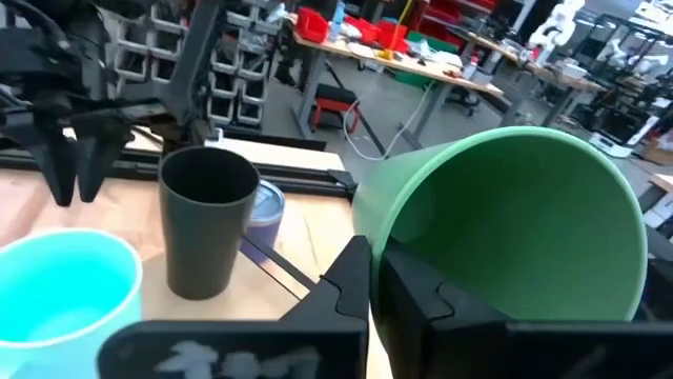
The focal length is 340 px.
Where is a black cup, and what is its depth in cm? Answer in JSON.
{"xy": [208, 178], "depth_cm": 30.2}
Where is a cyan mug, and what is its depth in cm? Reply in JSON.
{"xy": [70, 268], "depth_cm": 24.6}
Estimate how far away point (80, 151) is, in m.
0.30
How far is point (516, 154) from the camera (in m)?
0.12
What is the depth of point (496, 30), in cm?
392.7
